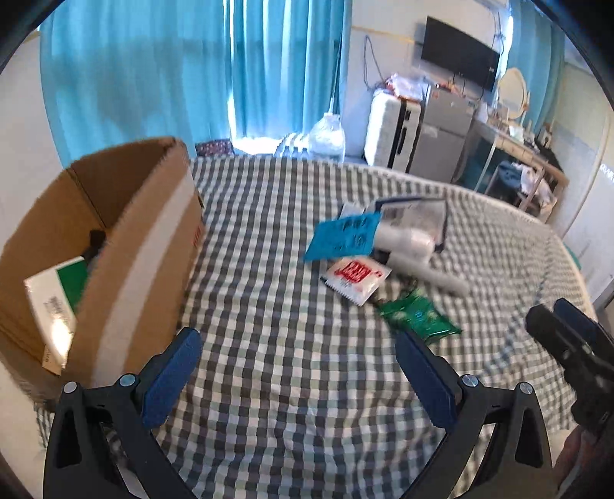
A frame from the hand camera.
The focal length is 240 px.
Guess how far the point at column 227, row 71 is from the lens. Tell me briefly.
Depth: 1.429 meters.
Checking: how far is the point at column 340, row 281 from my camera right now? Tell me briefly.
Close to 0.284 meters.
Which is closer to where the photo was taken from, the point at column 287, row 455 or the point at column 222, row 148? Tell me briefly.
The point at column 287, row 455, it seems.
What's the distance from my viewpoint to the point at column 310, row 448? Tell me briefly.
0.163 meters.
How far off is the point at column 388, row 421 from whoever took this picture? Answer in a sentence.
It's 0.182 meters away.
how far is the point at column 388, row 421 from the point at column 287, row 455 in real life
Answer in a sentence.
I get 0.103 meters.
What is the direct line distance between the point at column 310, row 448 and the point at column 252, row 61? Answer in a sentence.
That's roughly 2.290 meters.
Tell me the distance from the viewpoint to the point at column 252, row 61. Tell me briefly.
Estimated at 1.438 meters.
